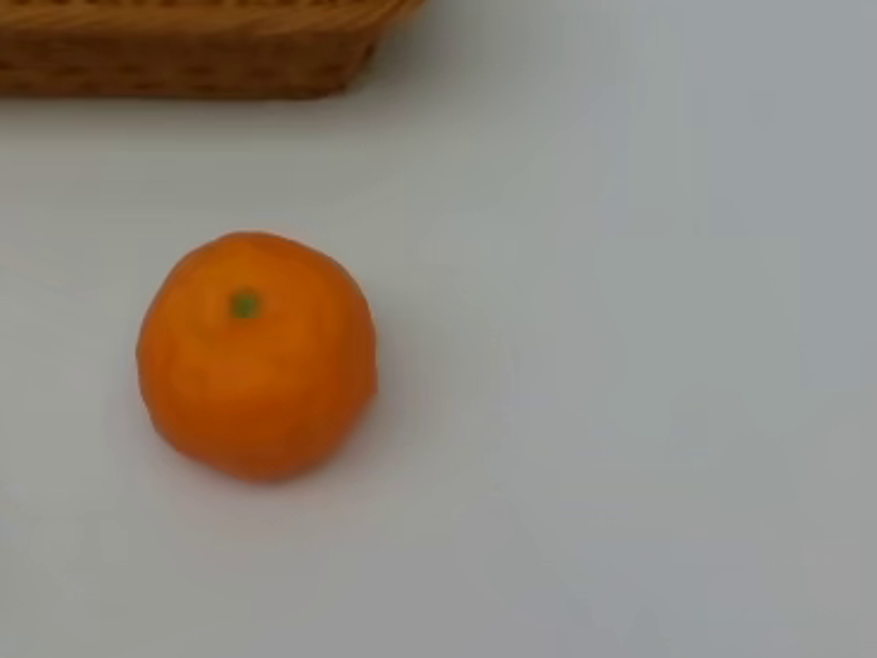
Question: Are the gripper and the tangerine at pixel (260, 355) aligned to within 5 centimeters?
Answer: no

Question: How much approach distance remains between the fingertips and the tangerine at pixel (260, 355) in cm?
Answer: 25.9

